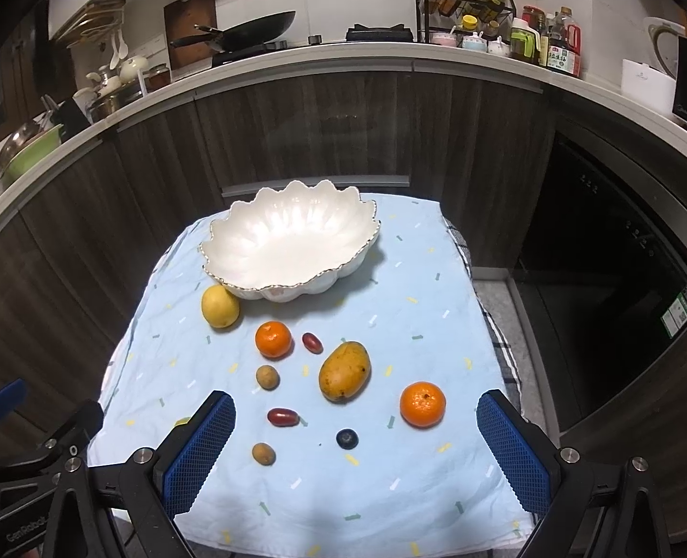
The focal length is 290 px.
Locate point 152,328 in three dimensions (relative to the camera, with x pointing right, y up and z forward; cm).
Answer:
(-30.7, -7.2, 39.5)

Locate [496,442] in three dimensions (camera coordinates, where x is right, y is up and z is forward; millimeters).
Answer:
(53, -55, 80)

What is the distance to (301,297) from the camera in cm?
42.1

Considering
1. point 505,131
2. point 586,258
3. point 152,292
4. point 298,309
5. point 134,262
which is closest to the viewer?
point 298,309

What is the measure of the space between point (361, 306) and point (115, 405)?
0.388 meters

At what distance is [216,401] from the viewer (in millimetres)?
91

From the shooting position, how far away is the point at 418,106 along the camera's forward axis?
2.105 ft

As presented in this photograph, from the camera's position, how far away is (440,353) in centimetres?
33.0

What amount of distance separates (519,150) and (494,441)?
850mm

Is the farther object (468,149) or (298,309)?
(468,149)

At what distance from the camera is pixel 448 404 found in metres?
0.280

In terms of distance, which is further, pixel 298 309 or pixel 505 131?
pixel 505 131

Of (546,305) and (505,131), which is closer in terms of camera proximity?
(505,131)

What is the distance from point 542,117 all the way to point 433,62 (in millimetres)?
329

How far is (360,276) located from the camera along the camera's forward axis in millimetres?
440

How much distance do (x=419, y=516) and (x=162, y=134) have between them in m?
1.062

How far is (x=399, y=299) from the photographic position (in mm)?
399

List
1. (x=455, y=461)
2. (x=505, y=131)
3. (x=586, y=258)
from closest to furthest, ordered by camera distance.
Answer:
1. (x=455, y=461)
2. (x=586, y=258)
3. (x=505, y=131)

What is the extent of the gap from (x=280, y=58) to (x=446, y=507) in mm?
870

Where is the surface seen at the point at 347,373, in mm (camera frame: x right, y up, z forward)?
(4, -96, 292)

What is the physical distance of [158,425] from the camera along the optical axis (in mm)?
279

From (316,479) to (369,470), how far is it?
5.4 centimetres

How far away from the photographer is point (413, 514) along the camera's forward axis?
198 millimetres
